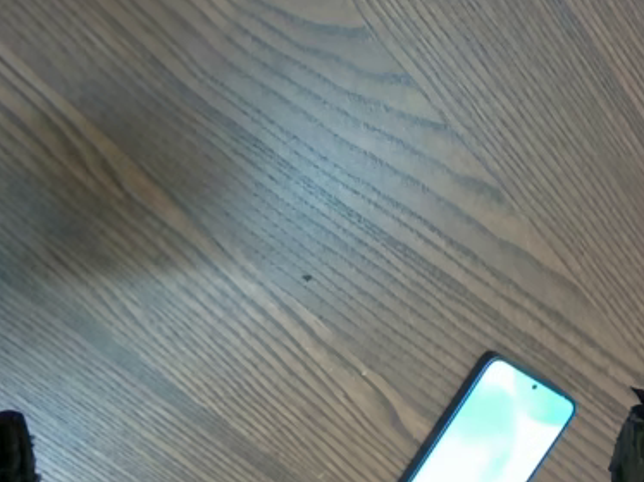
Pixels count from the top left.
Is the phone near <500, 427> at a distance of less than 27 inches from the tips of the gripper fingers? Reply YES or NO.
YES
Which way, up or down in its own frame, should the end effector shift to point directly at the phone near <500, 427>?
down
